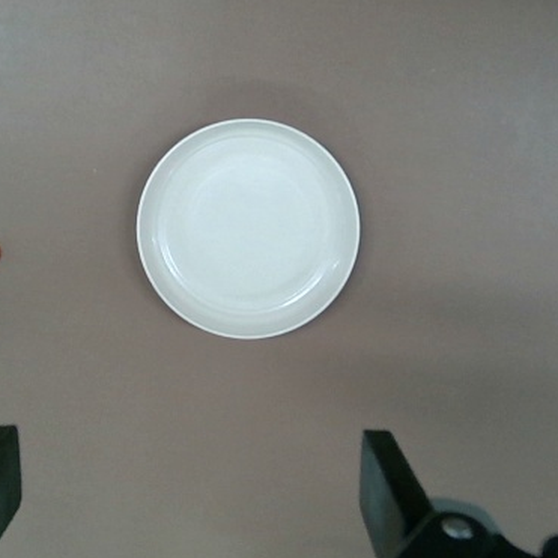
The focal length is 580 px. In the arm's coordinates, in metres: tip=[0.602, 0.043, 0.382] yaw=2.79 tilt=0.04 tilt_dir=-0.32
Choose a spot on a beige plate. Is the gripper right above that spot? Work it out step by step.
Beige plate: pixel (248, 227)
Where the gripper would land: (233, 247)
Error right in the picture ≈ 0.014 m
Error up in the picture ≈ 0.018 m
Picture right, in the arm's axes = (cos(yaw), sin(yaw)) = (cos(2.79), sin(2.79)) = (-0.939, 0.344)
Picture up, in the arm's axes = (-sin(yaw), cos(yaw)) = (-0.344, -0.939)
Move = error right * picture right + error up * picture up = 0.014 * (-0.939, 0.344) + 0.018 * (-0.344, -0.939) = (-0.019, -0.012) m
Goal = tip + move = (0.602, 0.043) + (-0.019, -0.012) = (0.583, 0.031) m
Distance to move = sqrt((-0.019)^2 + (-0.012)^2) = 0.022 m
Lined up (within 0.02 m)? 0.022 >= 0.02, so no
